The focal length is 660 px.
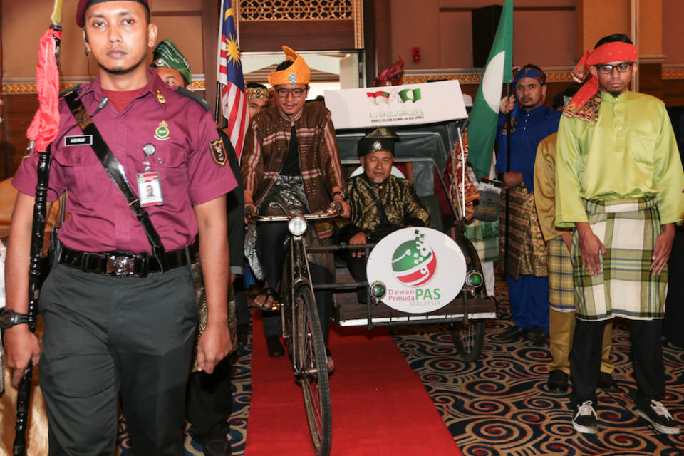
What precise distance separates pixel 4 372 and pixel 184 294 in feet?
3.74

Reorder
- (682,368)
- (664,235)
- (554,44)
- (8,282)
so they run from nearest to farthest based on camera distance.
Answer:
(8,282)
(664,235)
(682,368)
(554,44)

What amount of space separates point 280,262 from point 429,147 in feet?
4.41

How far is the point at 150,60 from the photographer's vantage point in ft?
11.7

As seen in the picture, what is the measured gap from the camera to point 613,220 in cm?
308

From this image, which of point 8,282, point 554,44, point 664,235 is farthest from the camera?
point 554,44

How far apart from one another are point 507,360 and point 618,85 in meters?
1.90

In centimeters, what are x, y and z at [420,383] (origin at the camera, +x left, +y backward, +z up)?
(-45, -380, -90)

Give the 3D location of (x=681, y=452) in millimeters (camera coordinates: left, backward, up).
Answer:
(-1454, -2824, -963)

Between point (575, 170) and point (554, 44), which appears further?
point (554, 44)

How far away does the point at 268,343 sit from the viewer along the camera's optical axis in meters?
4.43

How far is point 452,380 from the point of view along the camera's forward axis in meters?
3.88

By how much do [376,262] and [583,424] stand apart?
4.13 ft

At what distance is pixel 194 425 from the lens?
9.55 feet

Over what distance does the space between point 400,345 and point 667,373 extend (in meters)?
1.69

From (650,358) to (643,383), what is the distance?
0.43 feet

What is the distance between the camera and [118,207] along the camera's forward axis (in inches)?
70.4

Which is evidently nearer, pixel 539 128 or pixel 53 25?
pixel 53 25

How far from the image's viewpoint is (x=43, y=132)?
1.77 m

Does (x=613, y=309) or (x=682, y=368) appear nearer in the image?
(x=613, y=309)

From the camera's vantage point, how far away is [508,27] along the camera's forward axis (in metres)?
4.10

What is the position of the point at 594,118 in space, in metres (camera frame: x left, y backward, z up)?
(-1.18, -3.07, 0.51)

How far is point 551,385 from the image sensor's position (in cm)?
363
